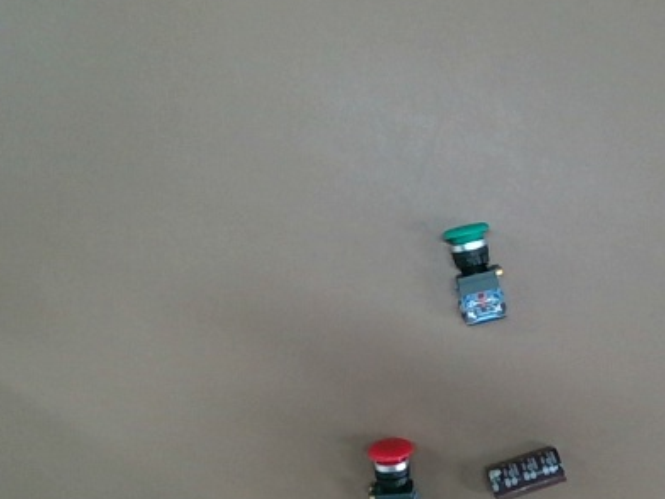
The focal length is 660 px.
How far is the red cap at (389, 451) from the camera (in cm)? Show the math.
Real size ≈ 3.6 cm
Opposite edges: (368, 451), (413, 451)
Size in pixels = 413 - 368 = 45 px
Distance from the camera = focal length * real size / size in pixels = 660 * 3.6 / 45 = 52.8 cm
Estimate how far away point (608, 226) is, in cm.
54.6
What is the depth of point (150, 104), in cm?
54.2
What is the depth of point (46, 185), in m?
0.551
